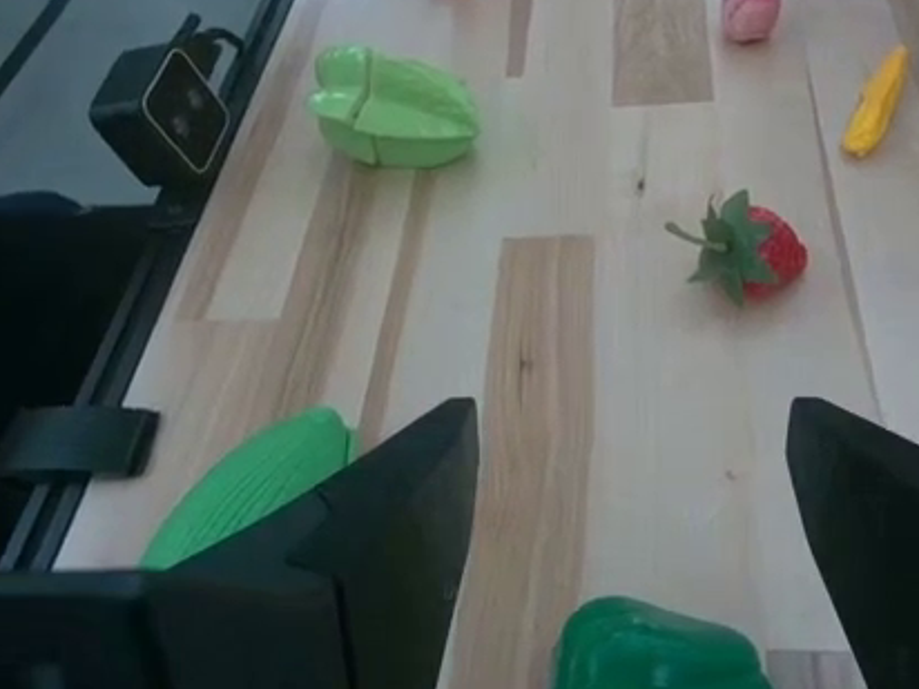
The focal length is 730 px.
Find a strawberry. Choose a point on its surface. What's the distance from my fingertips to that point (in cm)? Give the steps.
Where the fingertips would meet: at (635, 428), depth ≈ 10.9 cm
Strawberry: at (755, 253), depth ≈ 24.4 cm
Ahead = object depth - fingertip depth = 24.4 - 10.9 = 13.5 cm
Right of the fingertips ≈ 5.4 cm
Down from the fingertips ≈ -3.6 cm
Distance = √(ahead² + right² + down²) = √(13.5² + 5.4² + (-3.6)²) = 15.0 cm
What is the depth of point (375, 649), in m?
0.066
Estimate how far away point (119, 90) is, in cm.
29.7
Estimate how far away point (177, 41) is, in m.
0.321
